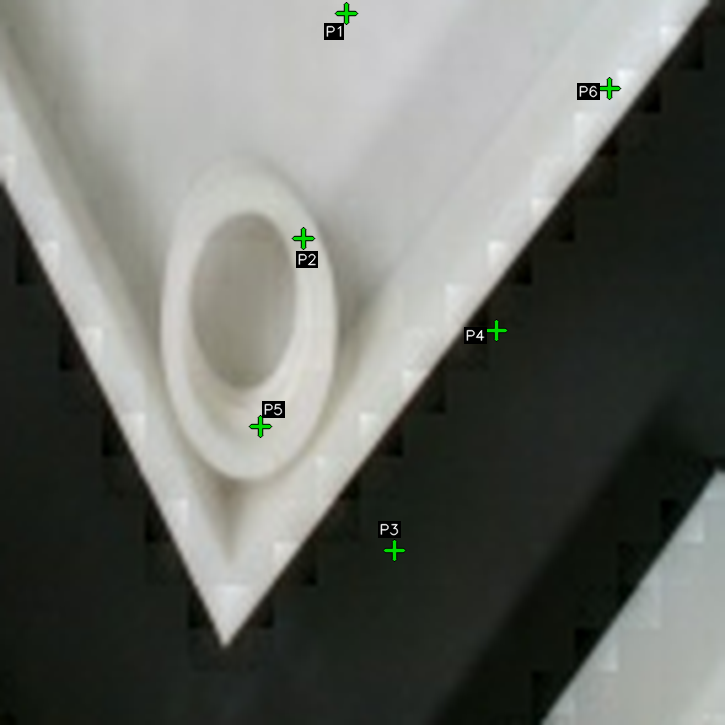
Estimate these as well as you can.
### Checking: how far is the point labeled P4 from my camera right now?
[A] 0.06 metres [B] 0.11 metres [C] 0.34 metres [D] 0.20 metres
[D]

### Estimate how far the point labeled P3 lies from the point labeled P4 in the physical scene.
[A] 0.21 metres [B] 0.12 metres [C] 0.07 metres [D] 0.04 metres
[D]

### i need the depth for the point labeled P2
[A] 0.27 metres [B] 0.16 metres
[B]

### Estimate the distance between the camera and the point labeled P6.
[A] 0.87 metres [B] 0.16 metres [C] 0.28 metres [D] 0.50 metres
[B]

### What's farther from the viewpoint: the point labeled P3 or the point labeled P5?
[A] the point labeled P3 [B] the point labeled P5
[A]

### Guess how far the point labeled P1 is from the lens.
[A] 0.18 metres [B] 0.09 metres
[A]

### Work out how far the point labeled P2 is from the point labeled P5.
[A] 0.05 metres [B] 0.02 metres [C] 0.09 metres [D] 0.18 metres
[B]

